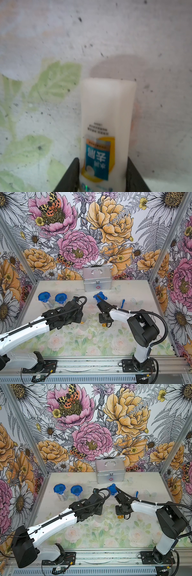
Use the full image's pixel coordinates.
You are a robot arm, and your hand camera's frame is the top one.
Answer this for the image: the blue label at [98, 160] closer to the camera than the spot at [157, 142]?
yes
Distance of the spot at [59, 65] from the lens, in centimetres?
9.8 centimetres
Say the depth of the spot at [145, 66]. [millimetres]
88 millimetres
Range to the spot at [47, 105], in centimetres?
10.4 centimetres
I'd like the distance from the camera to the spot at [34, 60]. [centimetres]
10.1 centimetres
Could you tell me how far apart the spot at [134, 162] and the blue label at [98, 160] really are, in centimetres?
5.0 centimetres
